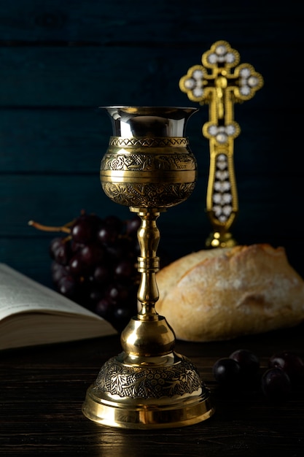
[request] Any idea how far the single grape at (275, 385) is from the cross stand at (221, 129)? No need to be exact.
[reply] ~34 centimetres.
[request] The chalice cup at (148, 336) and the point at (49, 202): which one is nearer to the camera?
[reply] The chalice cup at (148, 336).
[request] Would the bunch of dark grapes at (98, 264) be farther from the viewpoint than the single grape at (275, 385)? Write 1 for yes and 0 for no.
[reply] 1
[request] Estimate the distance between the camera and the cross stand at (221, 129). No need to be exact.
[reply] ~101 centimetres.
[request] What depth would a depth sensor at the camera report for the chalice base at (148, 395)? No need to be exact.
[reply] ~70 centimetres.
